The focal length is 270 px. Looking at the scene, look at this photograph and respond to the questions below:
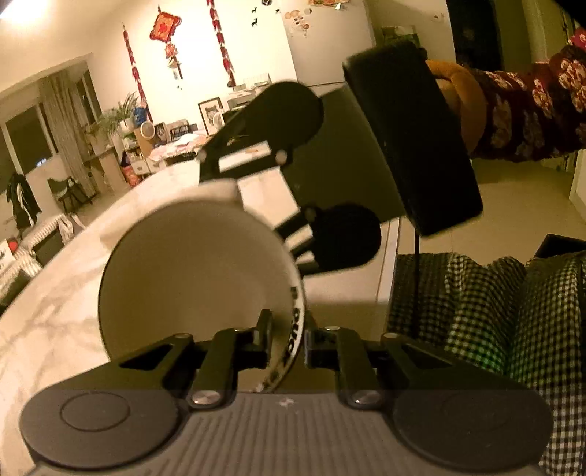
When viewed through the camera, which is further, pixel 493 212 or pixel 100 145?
pixel 100 145

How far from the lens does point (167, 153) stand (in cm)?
283.5

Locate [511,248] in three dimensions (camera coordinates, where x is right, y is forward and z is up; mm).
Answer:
(1299, 1192, 52)

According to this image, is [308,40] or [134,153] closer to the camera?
[308,40]

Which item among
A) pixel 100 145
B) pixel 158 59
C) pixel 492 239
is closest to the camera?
pixel 492 239

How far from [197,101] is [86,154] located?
2.59 m

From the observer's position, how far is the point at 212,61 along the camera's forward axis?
2.34m

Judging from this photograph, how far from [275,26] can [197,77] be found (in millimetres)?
1073

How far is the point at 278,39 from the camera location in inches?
80.77

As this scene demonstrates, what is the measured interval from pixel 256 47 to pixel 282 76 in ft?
1.44

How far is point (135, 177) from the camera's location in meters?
3.38

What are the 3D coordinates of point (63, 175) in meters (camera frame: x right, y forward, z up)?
(-3.747, 3.262, 1.363)

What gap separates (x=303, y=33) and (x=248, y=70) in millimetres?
702

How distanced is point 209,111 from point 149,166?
1140 mm

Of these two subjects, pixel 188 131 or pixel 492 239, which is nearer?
pixel 492 239

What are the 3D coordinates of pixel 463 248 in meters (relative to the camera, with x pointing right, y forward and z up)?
(0.982, 1.302, 0.050)

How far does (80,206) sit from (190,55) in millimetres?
2992

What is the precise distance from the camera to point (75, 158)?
11.121 feet

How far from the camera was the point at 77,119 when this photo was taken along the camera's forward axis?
10.623ft

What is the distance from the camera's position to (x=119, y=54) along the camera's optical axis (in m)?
2.43

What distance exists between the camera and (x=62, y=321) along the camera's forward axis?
0.35 m

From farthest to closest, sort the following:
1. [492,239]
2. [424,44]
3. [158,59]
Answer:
[158,59] > [424,44] > [492,239]

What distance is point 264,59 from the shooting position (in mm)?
2212
